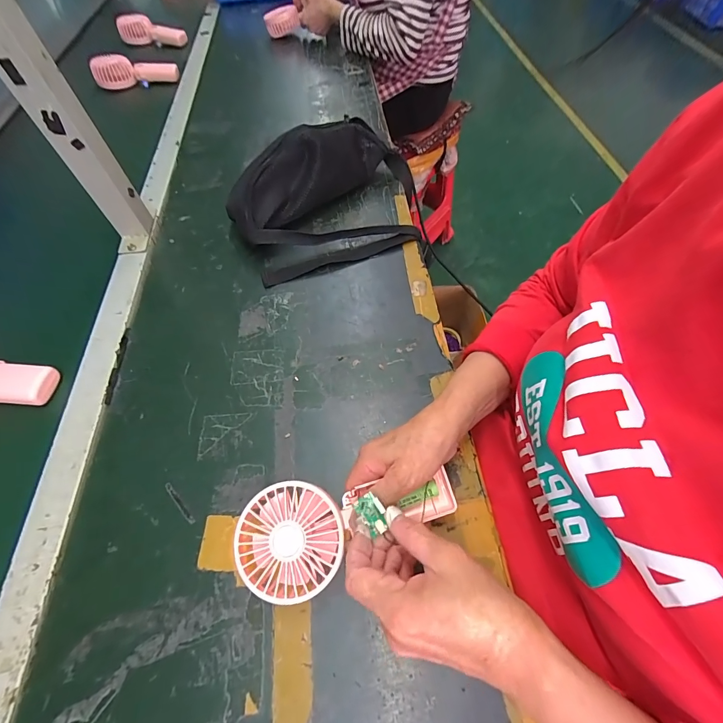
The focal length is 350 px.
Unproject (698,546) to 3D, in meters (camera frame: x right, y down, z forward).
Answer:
(0.157, 0.086, 0.166)

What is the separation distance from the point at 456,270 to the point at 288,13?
923mm

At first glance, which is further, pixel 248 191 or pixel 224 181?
pixel 224 181

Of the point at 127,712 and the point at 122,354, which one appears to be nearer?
the point at 127,712

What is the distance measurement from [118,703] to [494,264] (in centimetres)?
149.8

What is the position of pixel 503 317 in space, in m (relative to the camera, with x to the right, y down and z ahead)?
(0.147, -0.047, 0.365)

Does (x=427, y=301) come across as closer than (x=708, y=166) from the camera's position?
No

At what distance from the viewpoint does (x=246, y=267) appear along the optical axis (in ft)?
1.665

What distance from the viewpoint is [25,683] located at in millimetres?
285

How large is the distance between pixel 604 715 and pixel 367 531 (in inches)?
6.29

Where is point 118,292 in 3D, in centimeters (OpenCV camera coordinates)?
(-32.9, -9.4, 47.6)

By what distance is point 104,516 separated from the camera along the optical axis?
1.139 feet

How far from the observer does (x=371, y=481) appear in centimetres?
31.7

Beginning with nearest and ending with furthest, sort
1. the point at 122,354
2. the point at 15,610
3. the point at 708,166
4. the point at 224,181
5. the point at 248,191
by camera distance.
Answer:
the point at 708,166 → the point at 15,610 → the point at 122,354 → the point at 248,191 → the point at 224,181

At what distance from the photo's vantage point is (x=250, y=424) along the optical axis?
38.9 cm

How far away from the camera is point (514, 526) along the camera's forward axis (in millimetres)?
327

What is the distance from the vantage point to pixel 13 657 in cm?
29.0

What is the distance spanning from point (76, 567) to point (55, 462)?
10.9cm

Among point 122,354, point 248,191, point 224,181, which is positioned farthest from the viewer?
point 224,181

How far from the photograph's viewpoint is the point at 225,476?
0.363 m

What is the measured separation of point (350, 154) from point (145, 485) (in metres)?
0.506

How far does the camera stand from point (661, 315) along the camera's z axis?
197 millimetres

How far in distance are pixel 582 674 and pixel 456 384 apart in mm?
198
